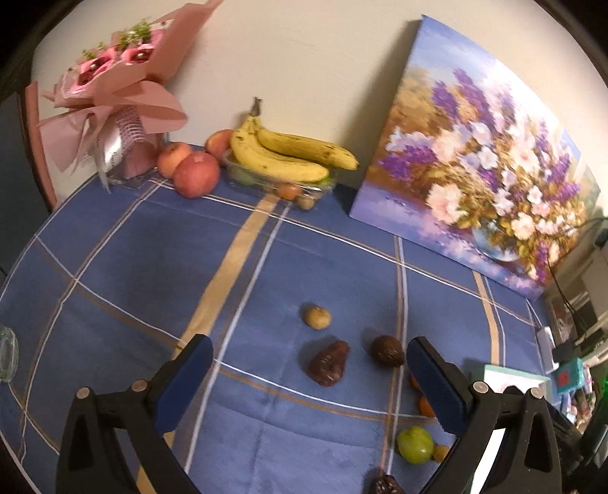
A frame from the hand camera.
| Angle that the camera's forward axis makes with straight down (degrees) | 43° |
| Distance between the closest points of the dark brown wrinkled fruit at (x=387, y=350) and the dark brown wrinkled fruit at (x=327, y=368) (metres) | 0.03 m |
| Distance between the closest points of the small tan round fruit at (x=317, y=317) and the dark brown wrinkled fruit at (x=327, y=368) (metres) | 0.02 m |
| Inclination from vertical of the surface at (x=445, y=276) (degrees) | 90° |
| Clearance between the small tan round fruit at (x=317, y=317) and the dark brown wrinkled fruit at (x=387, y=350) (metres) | 0.05 m |
